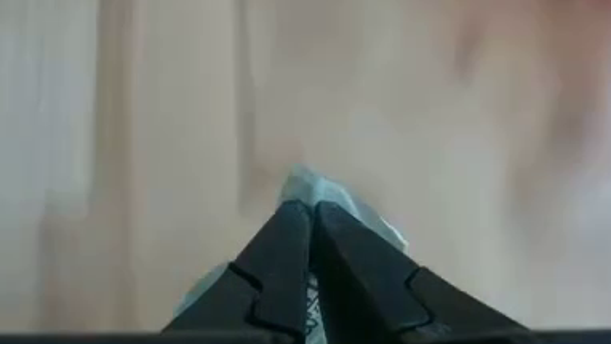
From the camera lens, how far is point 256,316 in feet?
0.21

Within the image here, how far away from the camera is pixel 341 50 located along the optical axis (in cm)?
17.1

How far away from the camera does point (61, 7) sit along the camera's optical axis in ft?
0.49

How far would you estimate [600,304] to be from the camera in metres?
0.18

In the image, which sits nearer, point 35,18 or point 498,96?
point 35,18

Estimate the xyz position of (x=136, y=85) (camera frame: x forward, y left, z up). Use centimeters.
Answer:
(15.1, 5.0, 2.6)

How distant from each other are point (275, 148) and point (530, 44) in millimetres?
104

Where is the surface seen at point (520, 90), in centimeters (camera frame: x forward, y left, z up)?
(18.7, -7.5, 2.9)

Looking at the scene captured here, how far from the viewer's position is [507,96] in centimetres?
18.5

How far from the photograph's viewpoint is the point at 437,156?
0.17 meters

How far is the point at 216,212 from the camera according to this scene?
0.15 meters

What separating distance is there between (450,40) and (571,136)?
55 millimetres

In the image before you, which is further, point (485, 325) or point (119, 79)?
point (119, 79)

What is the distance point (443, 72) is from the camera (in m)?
0.18

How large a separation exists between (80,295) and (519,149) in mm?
146

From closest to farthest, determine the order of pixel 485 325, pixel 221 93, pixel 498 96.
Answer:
1. pixel 485 325
2. pixel 221 93
3. pixel 498 96

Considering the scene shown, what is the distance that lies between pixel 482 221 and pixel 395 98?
0.160 ft

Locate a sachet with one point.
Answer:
(312, 188)
